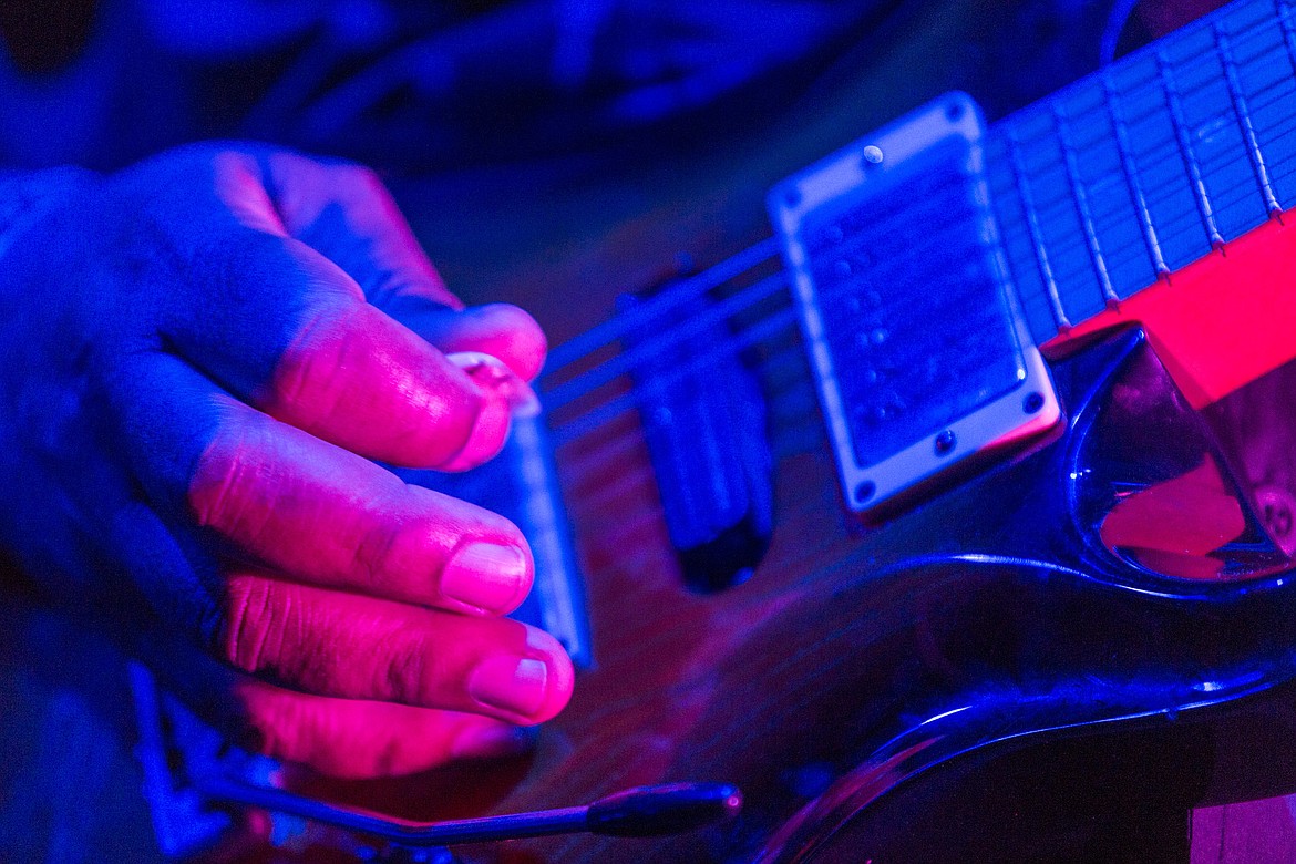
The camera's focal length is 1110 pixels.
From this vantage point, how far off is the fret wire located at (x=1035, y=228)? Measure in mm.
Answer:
Maybe 273 mm.
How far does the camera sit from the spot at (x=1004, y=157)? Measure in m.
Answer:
The depth is 0.284 m.
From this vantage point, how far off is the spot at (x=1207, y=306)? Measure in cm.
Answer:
I'd say 25.4 cm.
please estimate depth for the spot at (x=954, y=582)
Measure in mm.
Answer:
Roughly 270 mm.
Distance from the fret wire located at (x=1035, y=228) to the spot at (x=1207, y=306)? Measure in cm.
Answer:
roughly 4.4 cm
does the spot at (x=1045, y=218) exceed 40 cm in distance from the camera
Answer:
Nope
